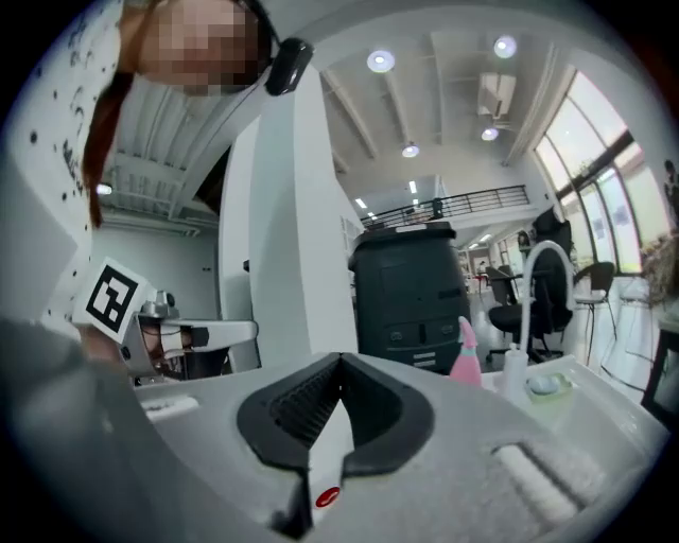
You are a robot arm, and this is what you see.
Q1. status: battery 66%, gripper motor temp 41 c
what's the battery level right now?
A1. the battery is at 66%.

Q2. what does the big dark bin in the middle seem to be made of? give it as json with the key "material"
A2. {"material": "plastic"}

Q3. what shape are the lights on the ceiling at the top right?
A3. they're round.

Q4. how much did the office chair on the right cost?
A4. i can't tell what the chair cost from a photo.

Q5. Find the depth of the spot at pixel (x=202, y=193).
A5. 72in

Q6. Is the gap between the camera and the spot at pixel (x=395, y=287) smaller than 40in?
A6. yes

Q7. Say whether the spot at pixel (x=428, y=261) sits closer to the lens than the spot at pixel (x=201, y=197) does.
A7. yes

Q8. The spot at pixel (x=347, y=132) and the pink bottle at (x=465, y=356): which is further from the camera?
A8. the spot at pixel (x=347, y=132)

